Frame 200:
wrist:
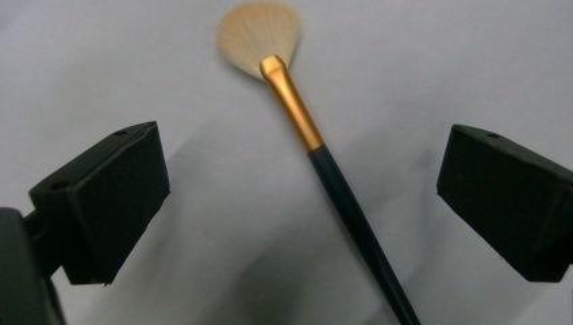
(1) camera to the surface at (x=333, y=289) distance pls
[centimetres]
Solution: 10.8
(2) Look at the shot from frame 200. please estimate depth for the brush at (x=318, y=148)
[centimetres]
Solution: 10.2
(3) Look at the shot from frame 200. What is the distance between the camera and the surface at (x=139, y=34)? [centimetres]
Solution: 10.8
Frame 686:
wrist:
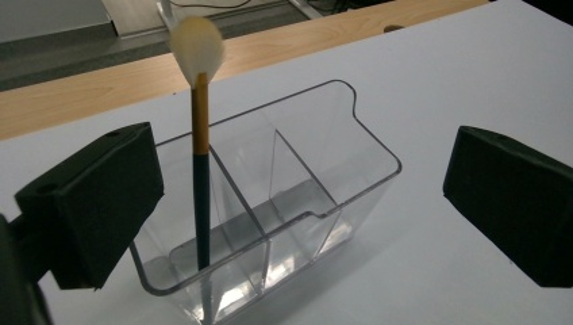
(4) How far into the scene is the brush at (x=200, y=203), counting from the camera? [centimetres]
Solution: 14.2
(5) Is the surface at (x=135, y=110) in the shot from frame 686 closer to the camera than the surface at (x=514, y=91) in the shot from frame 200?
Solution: no
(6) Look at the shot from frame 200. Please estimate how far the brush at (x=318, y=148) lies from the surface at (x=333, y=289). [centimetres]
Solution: 5.2
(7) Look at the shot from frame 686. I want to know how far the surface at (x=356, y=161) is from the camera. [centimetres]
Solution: 18.4
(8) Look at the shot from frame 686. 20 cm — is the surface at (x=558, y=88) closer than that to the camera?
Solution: no
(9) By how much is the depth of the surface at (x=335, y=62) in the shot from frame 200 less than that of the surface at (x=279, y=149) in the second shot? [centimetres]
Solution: 6.7
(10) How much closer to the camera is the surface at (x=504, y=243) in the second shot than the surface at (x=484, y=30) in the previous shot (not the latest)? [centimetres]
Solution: 3.5
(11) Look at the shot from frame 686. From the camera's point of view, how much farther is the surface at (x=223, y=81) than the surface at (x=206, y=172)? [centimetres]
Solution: 17.8
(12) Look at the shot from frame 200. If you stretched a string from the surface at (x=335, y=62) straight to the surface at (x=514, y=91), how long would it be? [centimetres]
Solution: 6.7
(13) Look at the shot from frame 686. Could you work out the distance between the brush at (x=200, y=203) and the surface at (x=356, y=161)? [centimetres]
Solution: 9.7
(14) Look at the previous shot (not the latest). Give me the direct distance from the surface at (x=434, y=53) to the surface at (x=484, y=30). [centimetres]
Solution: 2.0
